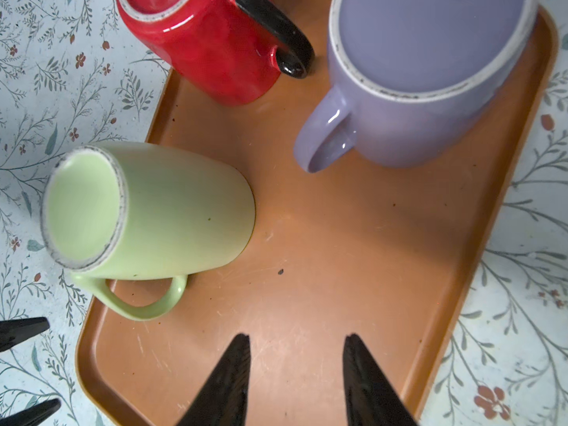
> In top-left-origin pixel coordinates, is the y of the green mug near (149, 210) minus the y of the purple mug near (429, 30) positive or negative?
positive
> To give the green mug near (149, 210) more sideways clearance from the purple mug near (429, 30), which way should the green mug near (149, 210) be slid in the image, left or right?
left
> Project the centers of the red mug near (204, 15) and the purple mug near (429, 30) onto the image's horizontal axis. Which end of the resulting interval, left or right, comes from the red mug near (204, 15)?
left
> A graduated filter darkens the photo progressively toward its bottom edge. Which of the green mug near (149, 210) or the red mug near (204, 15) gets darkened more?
the green mug
